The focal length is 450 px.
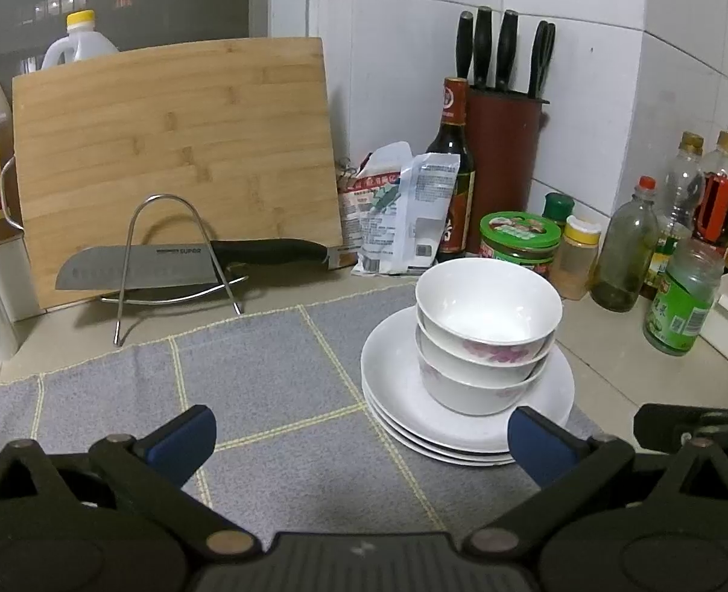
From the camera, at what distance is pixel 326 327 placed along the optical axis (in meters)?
0.47

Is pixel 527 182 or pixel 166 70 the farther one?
pixel 527 182

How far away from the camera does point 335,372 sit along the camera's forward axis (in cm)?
41.3

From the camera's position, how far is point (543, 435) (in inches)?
4.63

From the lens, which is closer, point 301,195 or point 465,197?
point 301,195

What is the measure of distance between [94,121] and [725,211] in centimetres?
66.3

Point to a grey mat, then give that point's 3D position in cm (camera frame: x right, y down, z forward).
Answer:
(259, 381), at (-9.5, 7.8, 39.9)

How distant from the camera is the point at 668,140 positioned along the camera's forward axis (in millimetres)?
481

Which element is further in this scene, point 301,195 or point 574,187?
point 574,187

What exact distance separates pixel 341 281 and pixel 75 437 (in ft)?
1.16

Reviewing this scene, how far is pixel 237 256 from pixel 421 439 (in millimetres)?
265

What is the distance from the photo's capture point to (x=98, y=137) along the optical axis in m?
0.38

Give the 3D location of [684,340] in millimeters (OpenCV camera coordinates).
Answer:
(373, 50, 426)

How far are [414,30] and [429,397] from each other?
18.73 inches

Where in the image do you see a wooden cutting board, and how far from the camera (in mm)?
(175, 158), 421 mm

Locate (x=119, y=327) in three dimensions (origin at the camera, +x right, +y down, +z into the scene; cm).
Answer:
(-26.2, 3.3, 43.2)

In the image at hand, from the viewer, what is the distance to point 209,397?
1.236 feet

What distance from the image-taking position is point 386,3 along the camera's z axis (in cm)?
50.0

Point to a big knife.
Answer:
[187, 264]

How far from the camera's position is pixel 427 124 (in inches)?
24.26
